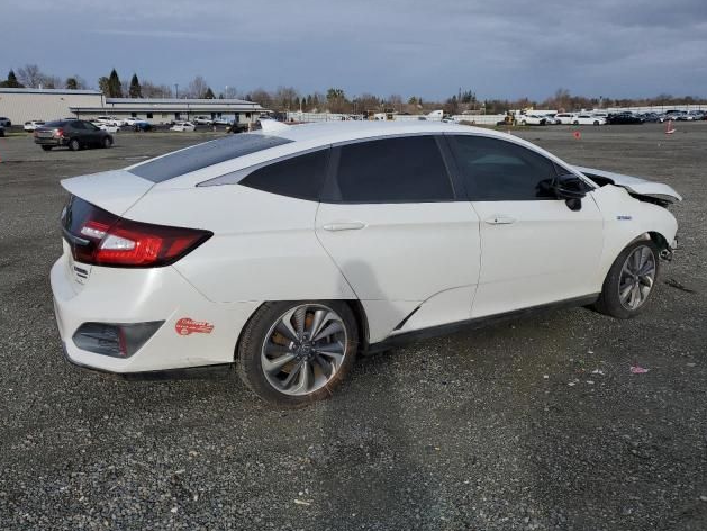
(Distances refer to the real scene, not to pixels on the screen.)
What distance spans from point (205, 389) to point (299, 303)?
1.00m

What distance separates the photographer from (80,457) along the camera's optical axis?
309cm

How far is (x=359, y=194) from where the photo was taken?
11.6ft

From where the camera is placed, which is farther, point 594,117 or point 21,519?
point 594,117

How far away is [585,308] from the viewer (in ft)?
17.4

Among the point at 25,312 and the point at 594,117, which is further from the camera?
the point at 594,117

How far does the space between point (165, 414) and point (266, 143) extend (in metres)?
1.77

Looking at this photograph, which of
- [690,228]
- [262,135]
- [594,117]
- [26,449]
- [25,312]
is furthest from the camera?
[594,117]

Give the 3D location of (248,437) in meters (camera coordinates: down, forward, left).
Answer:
(0.96, 3.30, 0.59)

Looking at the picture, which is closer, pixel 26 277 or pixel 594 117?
pixel 26 277

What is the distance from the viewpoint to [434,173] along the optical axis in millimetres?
3839

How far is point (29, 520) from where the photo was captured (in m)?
2.61

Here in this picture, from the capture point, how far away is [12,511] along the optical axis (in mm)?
2666

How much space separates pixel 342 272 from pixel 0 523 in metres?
2.02

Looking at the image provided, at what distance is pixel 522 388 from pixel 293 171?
6.68ft

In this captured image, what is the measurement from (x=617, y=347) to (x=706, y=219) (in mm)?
6429

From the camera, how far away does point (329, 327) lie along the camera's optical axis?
3540 millimetres

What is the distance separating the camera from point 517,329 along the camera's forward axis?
16.0 feet

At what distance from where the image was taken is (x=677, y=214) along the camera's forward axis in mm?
10120

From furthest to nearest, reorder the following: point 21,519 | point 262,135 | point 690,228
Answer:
point 690,228
point 262,135
point 21,519

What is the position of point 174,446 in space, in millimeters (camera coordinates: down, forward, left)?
(981, 3210, 972)

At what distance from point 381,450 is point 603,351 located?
2181 millimetres

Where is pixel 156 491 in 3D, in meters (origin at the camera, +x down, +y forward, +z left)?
(1.08, 2.83, 0.94)
